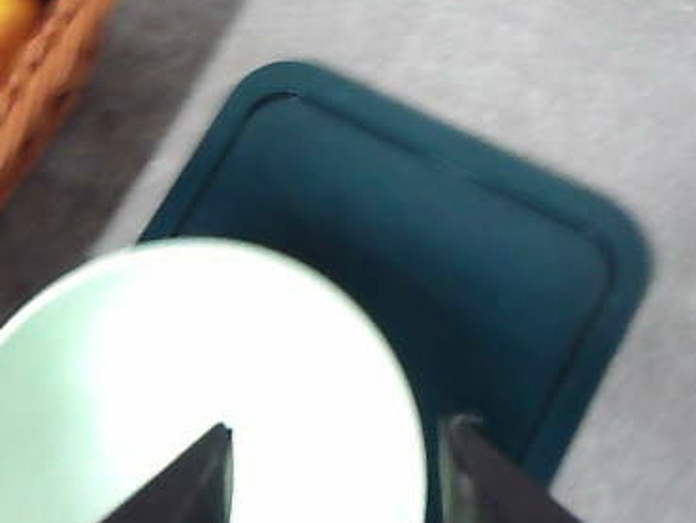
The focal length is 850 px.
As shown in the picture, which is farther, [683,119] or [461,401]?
[683,119]

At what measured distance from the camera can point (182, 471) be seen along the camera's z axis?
0.351 feet

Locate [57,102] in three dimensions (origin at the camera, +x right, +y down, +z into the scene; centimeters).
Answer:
(-10.3, -5.6, 30.1)

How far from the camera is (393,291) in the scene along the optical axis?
11.45 inches

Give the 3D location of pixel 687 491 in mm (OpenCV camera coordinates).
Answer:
(105, 71, 268)

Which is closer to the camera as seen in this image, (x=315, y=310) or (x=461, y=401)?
(x=315, y=310)

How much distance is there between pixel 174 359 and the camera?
0.263 m

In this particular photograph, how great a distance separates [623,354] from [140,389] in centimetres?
15.5

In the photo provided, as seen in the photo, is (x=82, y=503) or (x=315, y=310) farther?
(x=82, y=503)

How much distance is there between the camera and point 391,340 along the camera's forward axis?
0.939 ft

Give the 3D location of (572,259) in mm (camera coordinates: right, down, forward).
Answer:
(75, -1, 287)

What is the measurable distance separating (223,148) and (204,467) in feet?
0.702

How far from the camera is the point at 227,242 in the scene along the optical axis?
0.301 metres

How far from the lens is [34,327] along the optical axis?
0.237 meters

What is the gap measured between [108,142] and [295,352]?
12.4cm

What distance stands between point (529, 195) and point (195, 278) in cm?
12.0

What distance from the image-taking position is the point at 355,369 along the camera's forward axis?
0.766ft

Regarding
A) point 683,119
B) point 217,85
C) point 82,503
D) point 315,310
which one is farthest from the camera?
point 217,85

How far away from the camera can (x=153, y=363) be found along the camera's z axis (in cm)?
26.1

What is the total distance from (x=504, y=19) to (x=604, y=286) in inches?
4.22

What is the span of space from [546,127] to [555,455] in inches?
4.49

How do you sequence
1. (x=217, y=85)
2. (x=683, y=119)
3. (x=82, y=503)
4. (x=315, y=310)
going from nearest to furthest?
1. (x=315, y=310)
2. (x=82, y=503)
3. (x=683, y=119)
4. (x=217, y=85)

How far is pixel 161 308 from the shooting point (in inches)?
9.77
